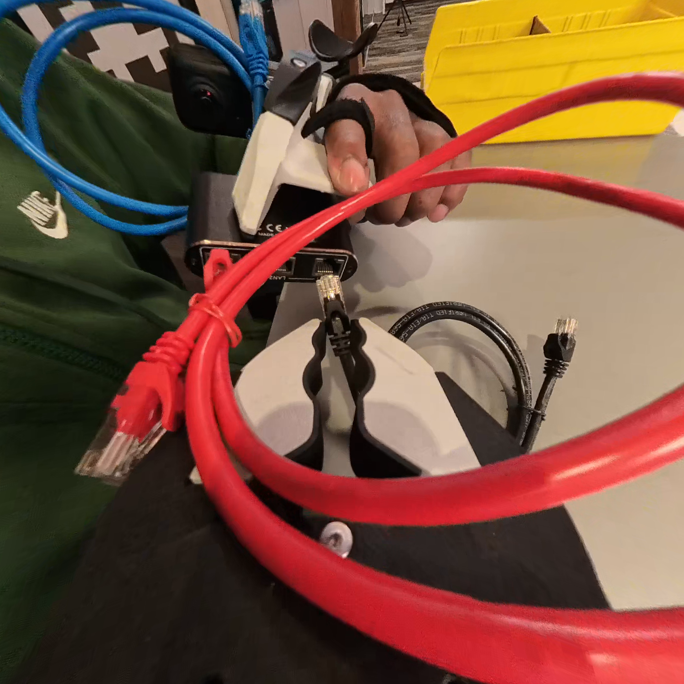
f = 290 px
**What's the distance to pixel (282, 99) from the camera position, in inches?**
5 inches

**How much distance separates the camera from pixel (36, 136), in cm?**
16 centimeters

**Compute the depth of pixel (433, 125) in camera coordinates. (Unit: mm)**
167 millimeters

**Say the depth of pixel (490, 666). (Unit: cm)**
4 centimeters

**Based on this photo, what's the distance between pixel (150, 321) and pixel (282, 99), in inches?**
7 inches

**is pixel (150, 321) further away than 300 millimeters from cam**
no

